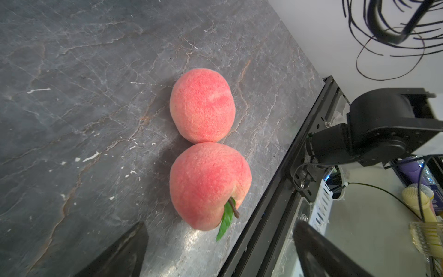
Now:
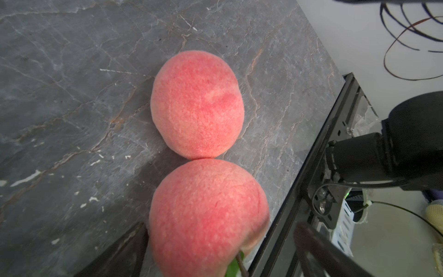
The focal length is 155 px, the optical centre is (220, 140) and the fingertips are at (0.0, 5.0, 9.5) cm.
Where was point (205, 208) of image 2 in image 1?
[207, 167]
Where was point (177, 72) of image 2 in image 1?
[189, 83]
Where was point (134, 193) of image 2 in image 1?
[159, 169]
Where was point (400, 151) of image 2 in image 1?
[356, 134]
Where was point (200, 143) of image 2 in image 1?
[206, 129]
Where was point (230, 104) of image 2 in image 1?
[224, 102]
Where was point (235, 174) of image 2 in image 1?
[225, 149]
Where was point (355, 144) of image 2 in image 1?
[327, 133]
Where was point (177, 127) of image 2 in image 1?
[190, 119]
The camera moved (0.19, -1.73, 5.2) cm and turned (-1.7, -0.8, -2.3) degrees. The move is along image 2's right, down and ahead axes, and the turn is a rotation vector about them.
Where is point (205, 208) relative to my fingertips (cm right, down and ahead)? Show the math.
Same point in image 1: (207, 167)
Lens distortion: small
Without the rotation = (207, 167) rotated by (1.7, 0.8, 2.3) degrees = (208, 162)
Parallax in y = 162 − 208 = -46 px
Pixels from centre = 162 − 140 = 22 px
Depth = (focal length × move down − pixels from centre × move ahead) ÷ parallax = (155 × (-1.73) − 22 × 5.2) ÷ (-46) = (-268.15 − 114.4) ÷ (-46) = -382.55 ÷ (-46) = 8.3 cm
Right of the camera ≈ -0.8 cm
Down from the camera ≈ 3.4 cm
Offset = (right, down, depth) − fingertips = (-0.8, 3.4, 8.3) − (0.0, 5.0, 9.5) = (-0.8, -1.6, -1.2) cm
Is that point where the fingertips would close? no
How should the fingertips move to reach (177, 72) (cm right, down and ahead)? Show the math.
Same point in image 1: (189, 83)
Lens distortion: small
Without the rotation = (189, 83) rotated by (1.7, 0.8, 2.3) degrees = (193, 77)
Parallax in x = 193 − 177 = 16 px
Pixels from centre = 193 − 220 = -27 px
Depth = (focal length × move right − pixels from centre × move ahead) ÷ parallax = (155 × 0.19 − (-27) × 5.2) ÷ 16 = (29.45 − (-140.4)) ÷ 16 = 169.85 ÷ 16 = 10.6 cm
Right of the camera ≈ -3.0 cm
Down from the camera ≈ -4.3 cm
Offset = (right, down, depth) − fingertips = (-3.0, -4.3, 10.6) − (0.0, 5.0, 9.5) = (-3.0, -9.3, 1.1) cm
Is that point where the fingertips would close? no
